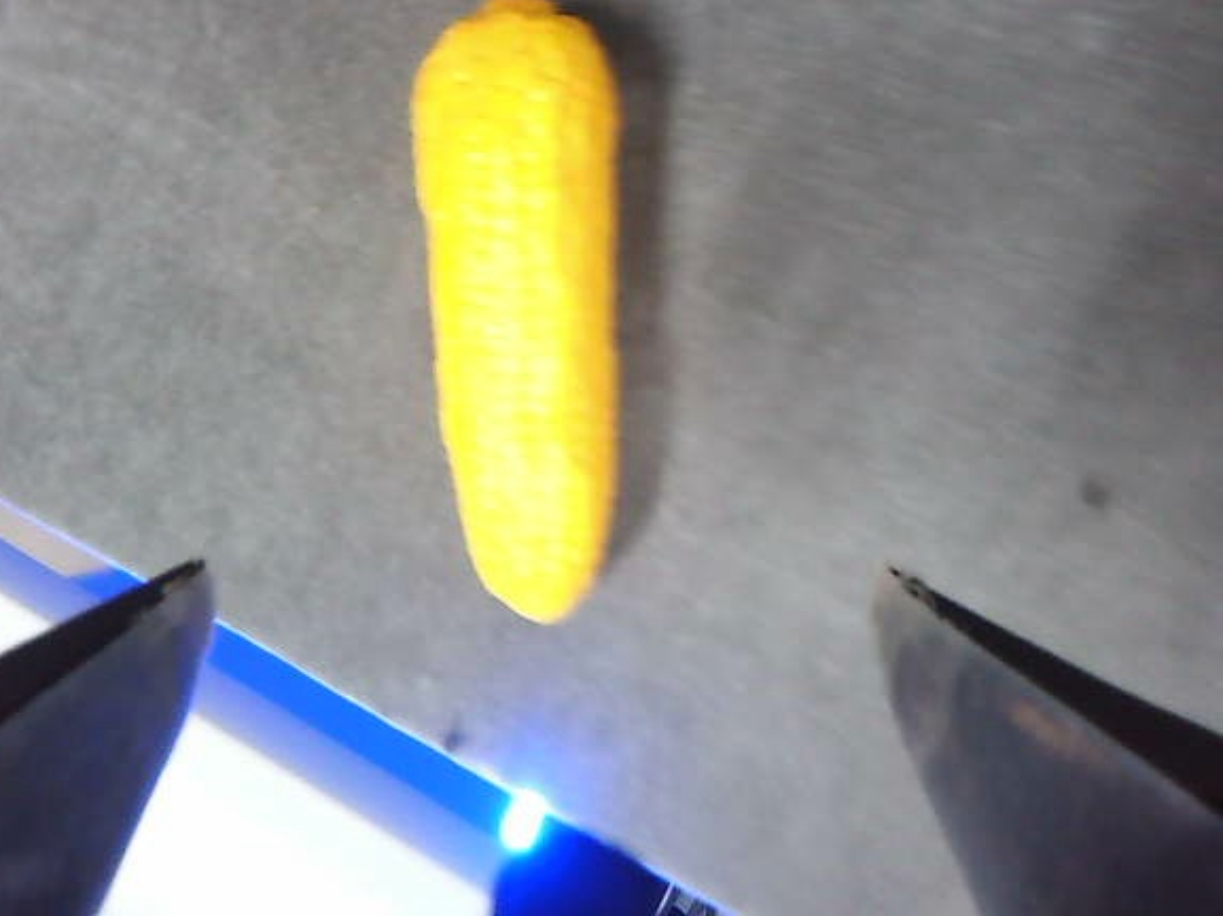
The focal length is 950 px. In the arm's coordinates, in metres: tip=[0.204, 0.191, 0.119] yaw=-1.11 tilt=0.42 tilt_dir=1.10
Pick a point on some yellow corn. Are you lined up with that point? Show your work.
Yellow corn: pixel (513, 94)
Going straight down, the gripper lands at: (682, 510)
Offset right in the image: about -0.030 m
Offset up in the image: about 0.090 m
Image right, in the arm's axes = (cos(yaw), sin(yaw)) = (cos(-1.11), sin(-1.11)) = (0.445, -0.896)
Image up, in the arm's axes = (-sin(yaw), cos(yaw)) = (0.896, 0.445)
Move = offset right * image right + offset up * image up = -0.030 * (0.445, -0.896) + 0.090 * (0.896, 0.445) = (0.067, 0.067) m
Goal = tip + move = (0.204, 0.191) + (0.067, 0.067) = (0.271, 0.258) m
Length of the move = sqrt(0.067^2 + 0.067^2) = 0.095 m
Lined up (within 0.02 m)? 0.095 >= 0.02, so no
